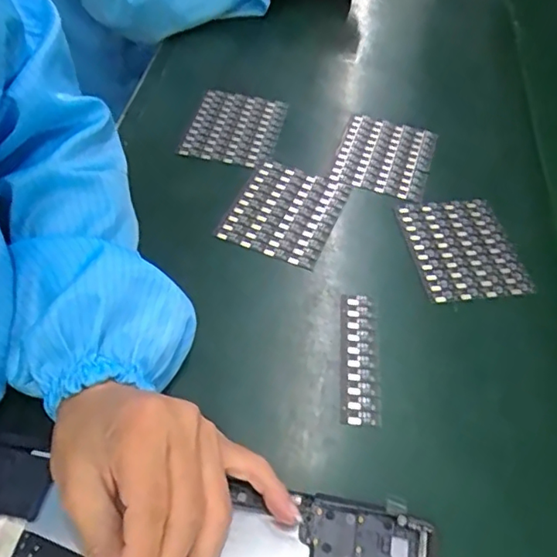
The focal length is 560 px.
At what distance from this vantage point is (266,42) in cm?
66.3

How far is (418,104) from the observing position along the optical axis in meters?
0.945

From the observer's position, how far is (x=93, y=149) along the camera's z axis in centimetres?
38.4

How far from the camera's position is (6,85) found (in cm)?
33.0

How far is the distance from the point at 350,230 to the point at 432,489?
0.687 ft

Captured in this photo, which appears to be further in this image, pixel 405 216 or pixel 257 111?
pixel 257 111

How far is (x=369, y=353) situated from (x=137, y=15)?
44.7 cm

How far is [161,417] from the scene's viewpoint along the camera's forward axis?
10.26 inches

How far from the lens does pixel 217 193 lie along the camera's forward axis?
0.479 meters

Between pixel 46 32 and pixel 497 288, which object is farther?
pixel 497 288

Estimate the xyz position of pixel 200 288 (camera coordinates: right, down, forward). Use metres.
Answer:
(-0.058, 0.007, 0.421)

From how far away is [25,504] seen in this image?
291 millimetres

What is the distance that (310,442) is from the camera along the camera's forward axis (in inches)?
13.82

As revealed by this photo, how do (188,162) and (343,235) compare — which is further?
(188,162)

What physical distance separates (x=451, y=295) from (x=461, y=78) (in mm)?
564

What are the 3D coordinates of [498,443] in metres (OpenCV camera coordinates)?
(0.140, 0.105, 0.359)

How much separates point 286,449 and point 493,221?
0.268 m

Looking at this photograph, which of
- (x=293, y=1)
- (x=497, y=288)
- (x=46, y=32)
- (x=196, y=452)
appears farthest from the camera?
(x=293, y=1)

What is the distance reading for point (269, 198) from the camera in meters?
0.476

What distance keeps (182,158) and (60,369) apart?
255 millimetres

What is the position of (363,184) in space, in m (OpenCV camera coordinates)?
(0.076, -0.084, 0.504)

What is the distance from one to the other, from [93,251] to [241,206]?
16.2 centimetres

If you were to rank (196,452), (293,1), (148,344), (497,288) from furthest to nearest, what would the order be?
(293,1)
(497,288)
(148,344)
(196,452)
